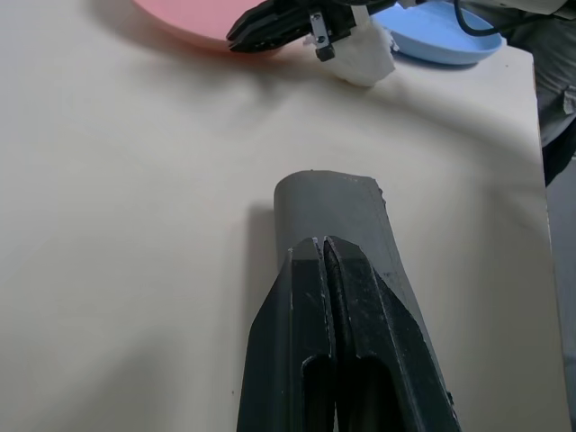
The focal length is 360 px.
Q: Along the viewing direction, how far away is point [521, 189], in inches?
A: 10.7 inches.
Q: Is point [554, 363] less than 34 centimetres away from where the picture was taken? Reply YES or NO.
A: YES.
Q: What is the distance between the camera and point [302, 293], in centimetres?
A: 6.8 centimetres.
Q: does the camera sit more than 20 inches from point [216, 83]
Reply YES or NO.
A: NO.
